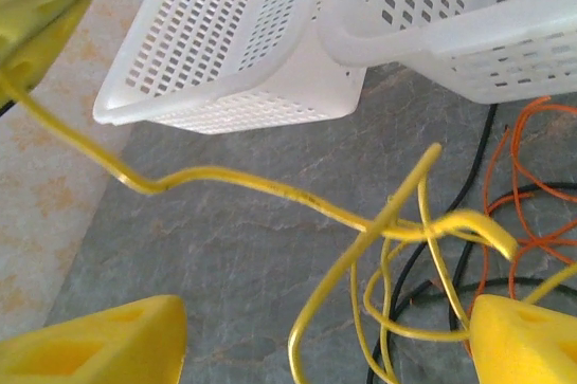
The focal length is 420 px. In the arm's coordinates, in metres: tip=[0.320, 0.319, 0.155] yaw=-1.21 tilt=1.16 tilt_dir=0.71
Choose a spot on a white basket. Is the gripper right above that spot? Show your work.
White basket: pixel (507, 4)
Going straight down, the gripper lands at: (519, 370)
Offset right in the picture ≈ 0.054 m, ignoring height (the point only appears left of the landing spot because of the viewpoint)
Offset up in the picture ≈ 0.093 m
Picture right, in the arm's axes = (cos(yaw), sin(yaw)) = (cos(-1.21), sin(-1.21)) = (0.353, -0.936)
Picture up, in the arm's axes = (-sin(yaw), cos(yaw)) = (0.936, 0.353)
Move = offset right × picture right + offset up × picture up = 0.054 × (0.353, -0.936) + 0.093 × (0.936, 0.353) = (0.106, -0.018) m
New position = tip + move = (0.320, 0.319) + (0.106, -0.018) = (0.426, 0.301) m
Distance to move = √(0.106² + (-0.018)²) = 0.108 m
Lined up (within 0.02 m)? 0.108 ≥ 0.02, so no
